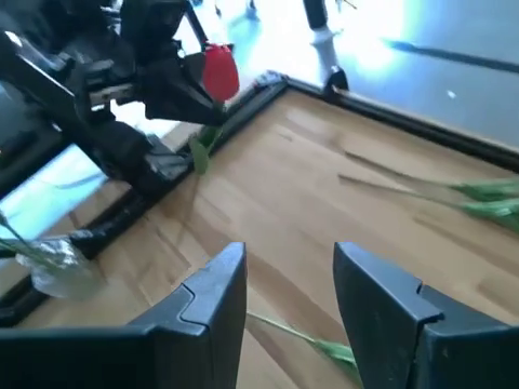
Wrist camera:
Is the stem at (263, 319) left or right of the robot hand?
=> Left, no doubt.
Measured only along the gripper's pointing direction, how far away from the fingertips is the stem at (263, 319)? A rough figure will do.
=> I'd say 29 cm.
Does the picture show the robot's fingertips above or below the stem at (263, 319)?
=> In the picture, the robot's fingertips are above the stem at (263, 319).
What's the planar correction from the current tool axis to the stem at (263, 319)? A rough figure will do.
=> Shift 1 cm to the left and 27 cm down.
